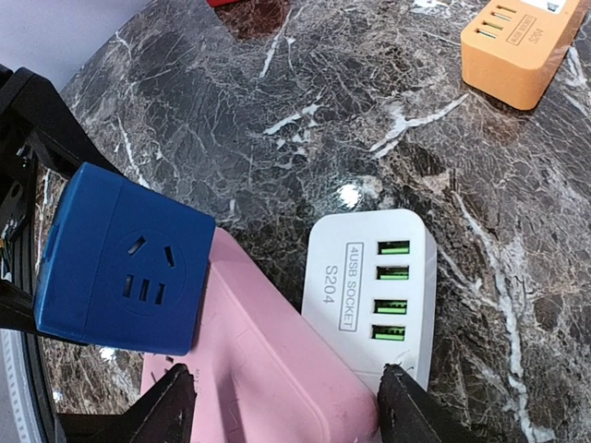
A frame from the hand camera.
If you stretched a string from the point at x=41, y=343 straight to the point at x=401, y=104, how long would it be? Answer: around 37.9cm
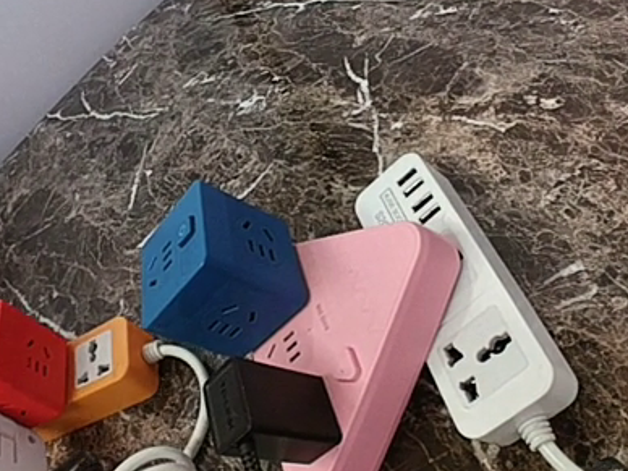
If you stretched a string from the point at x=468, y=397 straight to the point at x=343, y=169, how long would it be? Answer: around 20.1cm
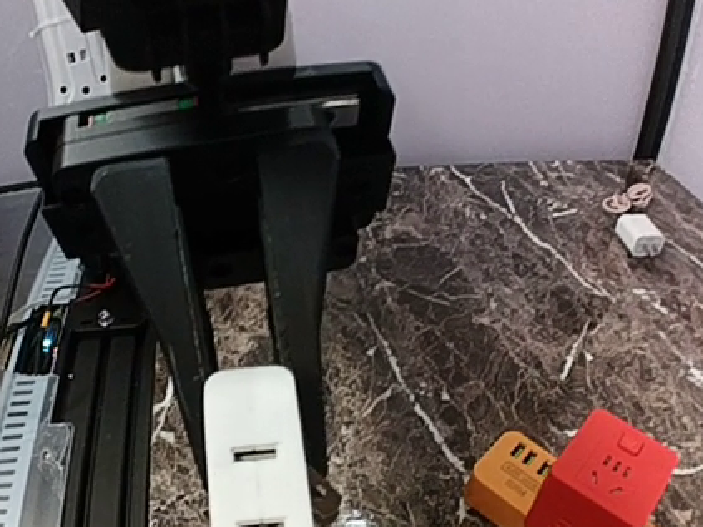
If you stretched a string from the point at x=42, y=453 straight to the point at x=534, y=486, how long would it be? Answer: around 33.1cm
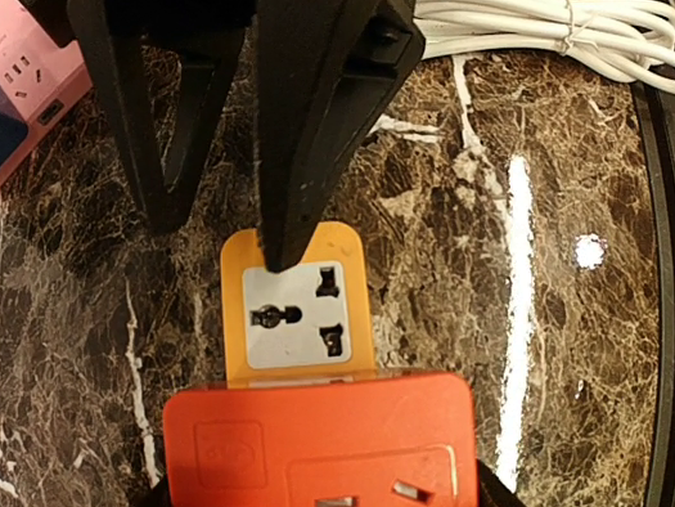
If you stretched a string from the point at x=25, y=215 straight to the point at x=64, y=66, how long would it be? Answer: around 8.2cm
